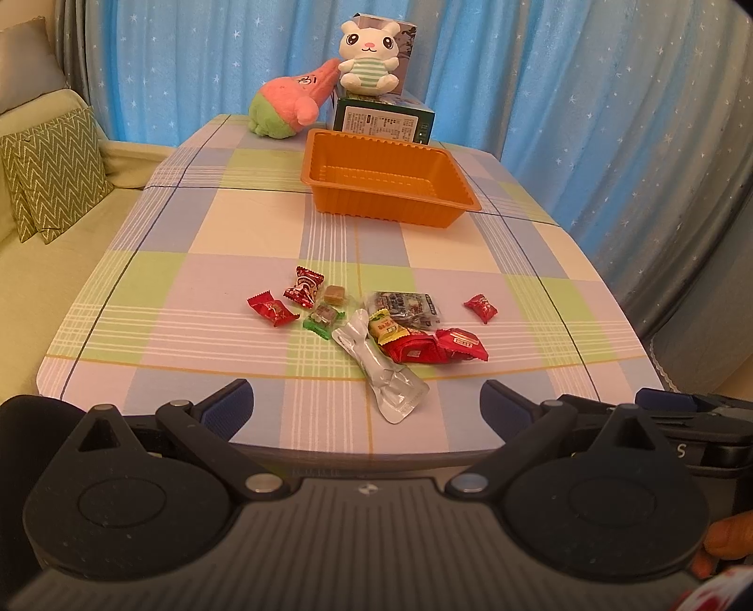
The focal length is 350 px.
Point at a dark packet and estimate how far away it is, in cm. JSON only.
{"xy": [407, 308], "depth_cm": 38.1}
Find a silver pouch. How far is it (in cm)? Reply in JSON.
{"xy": [383, 376], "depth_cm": 31.5}
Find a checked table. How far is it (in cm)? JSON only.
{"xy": [198, 291], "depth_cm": 36.9}
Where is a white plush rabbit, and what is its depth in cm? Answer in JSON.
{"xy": [369, 57], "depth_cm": 59.5}
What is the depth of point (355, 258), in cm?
46.4
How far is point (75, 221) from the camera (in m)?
0.875
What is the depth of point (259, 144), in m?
0.678
